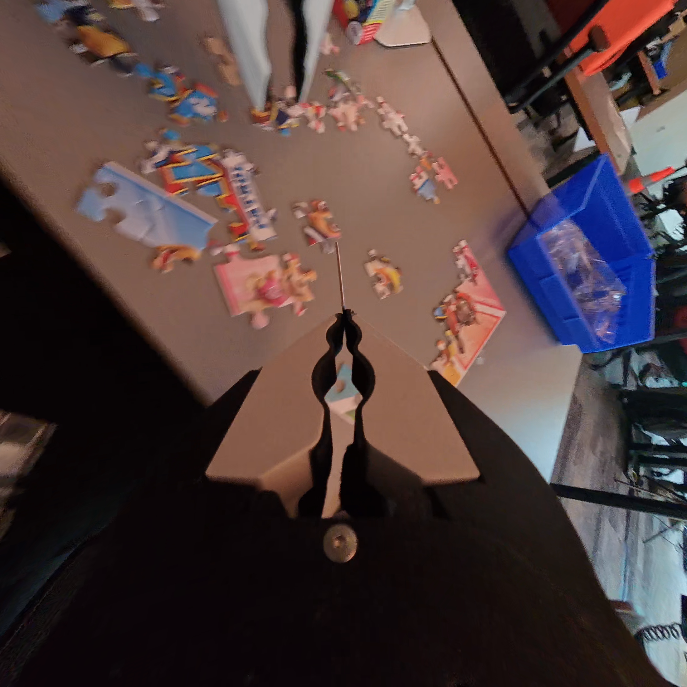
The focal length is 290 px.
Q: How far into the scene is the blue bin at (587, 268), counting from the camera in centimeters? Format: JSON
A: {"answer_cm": 41.2}
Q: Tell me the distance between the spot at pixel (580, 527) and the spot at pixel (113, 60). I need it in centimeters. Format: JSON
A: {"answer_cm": 256.2}
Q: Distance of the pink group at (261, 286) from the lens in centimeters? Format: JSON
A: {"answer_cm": 21.6}
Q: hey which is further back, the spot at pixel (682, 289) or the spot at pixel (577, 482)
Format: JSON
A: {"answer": "spot at pixel (682, 289)"}
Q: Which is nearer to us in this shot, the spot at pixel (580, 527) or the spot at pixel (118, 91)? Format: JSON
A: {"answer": "spot at pixel (118, 91)"}
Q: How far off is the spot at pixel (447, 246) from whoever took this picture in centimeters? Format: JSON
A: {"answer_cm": 36.0}
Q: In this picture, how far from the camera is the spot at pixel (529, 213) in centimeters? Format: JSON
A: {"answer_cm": 52.5}
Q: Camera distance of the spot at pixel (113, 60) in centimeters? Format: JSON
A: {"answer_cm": 19.3}
